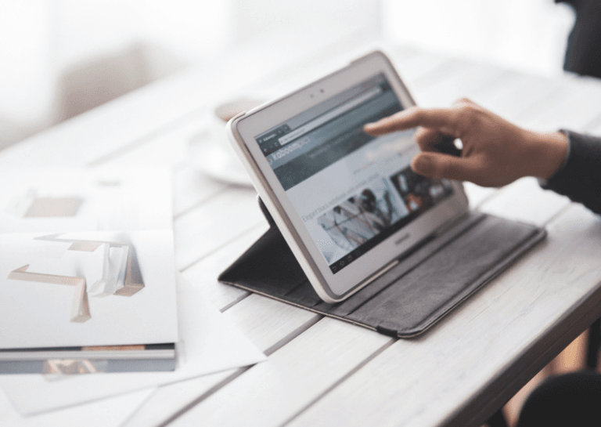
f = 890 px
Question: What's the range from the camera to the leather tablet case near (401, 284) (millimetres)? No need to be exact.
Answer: 733

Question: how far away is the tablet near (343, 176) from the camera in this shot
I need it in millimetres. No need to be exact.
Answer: 749

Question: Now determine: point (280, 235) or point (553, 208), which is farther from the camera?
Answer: point (553, 208)

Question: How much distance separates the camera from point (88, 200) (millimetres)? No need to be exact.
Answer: 807

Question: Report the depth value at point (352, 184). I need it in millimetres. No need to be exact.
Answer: 751

